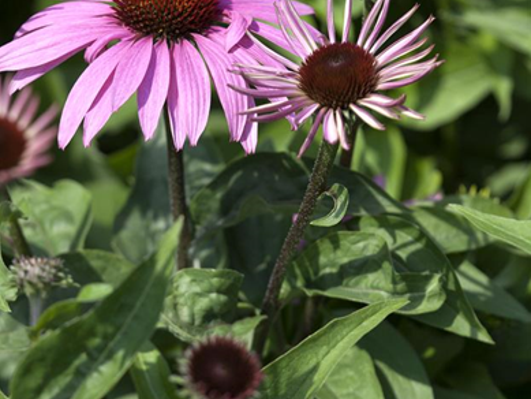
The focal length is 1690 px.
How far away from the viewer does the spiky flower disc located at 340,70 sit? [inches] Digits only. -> 21.1
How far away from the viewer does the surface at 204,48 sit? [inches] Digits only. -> 23.8
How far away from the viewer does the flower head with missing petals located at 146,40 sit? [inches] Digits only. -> 23.8
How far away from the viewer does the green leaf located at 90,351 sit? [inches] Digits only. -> 20.2
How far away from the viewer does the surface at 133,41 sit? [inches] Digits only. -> 23.9
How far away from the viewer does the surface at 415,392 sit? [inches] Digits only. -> 25.7
